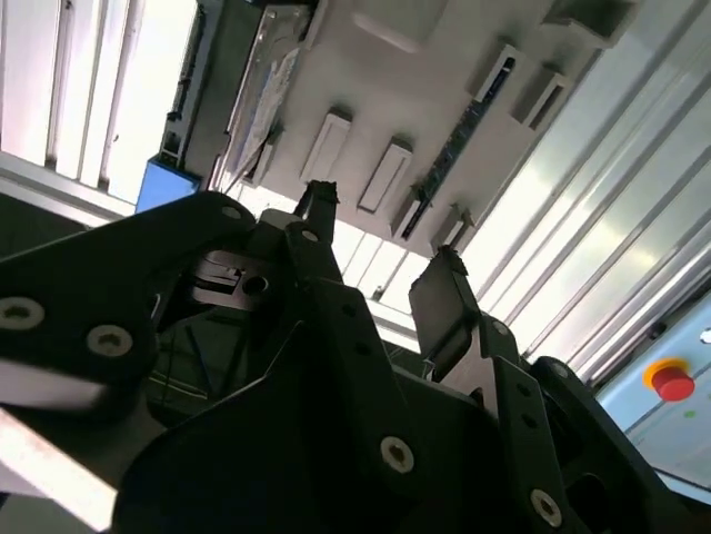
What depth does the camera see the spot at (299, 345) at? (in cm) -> Approx. 8.8 cm.
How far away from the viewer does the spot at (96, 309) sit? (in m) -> Approx. 0.065 m.
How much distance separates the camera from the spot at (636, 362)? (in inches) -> Approx. 14.9 in.
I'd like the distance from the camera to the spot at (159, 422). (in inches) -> Approx. 2.6 in.
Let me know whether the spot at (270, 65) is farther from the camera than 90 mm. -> Yes.
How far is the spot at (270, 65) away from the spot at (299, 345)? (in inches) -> Approx. 5.4 in.
